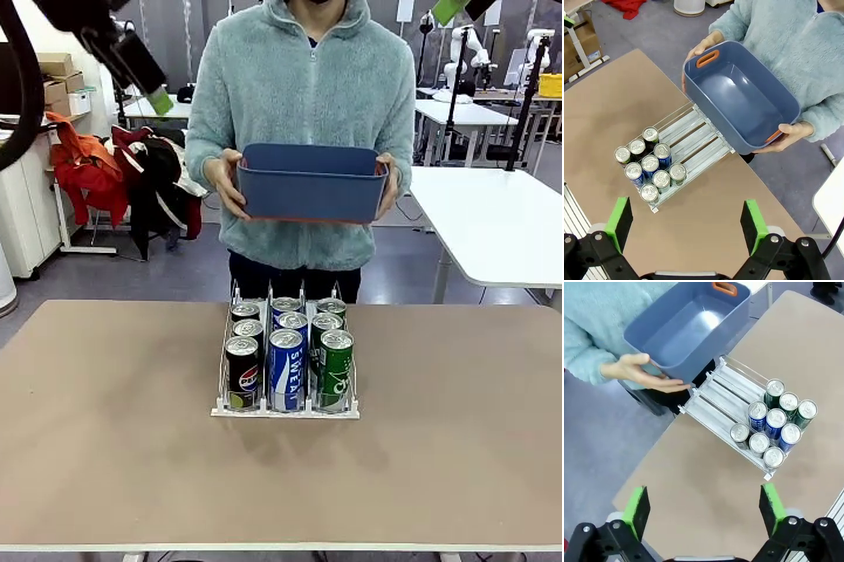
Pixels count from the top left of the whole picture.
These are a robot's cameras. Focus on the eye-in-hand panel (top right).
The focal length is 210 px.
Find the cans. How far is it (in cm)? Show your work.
Pixel: (648, 166)
Edge pixels: (648, 155), (652, 175)
Size in pixels = √((652 − 648)² + (175 − 155)²) = 20 px
Actual size ≈ 5.9 cm
Depth = focal length × actual size / size in pixels = 210 × 5.9 / 20 = 62.0 cm
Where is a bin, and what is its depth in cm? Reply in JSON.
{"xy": [739, 93], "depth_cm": 62.5}
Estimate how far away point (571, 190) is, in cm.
70.6
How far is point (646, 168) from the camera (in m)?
0.60
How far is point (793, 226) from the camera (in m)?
0.70
